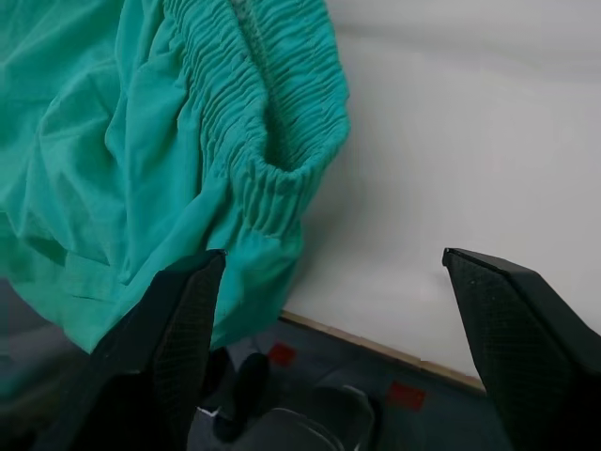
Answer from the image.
[INFO] straight-line distance the point at (170, 60) to the point at (526, 290) (mm): 143
[INFO] measured depth of the point at (170, 60) (mm): 146
[INFO] sensor-to-point at (469, 318) distance (mm): 91
[INFO] the point at (517, 422) depth estimate (mm): 71
[INFO] depth reading for the point at (306, 93) (mm): 112
[INFO] the point at (31, 71) range from camera (mm): 193
[INFO] the point at (64, 219)/the point at (526, 290) closer to camera: point at (526, 290)
[INFO] the point at (306, 93) to the point at (64, 219) dist (mm): 121
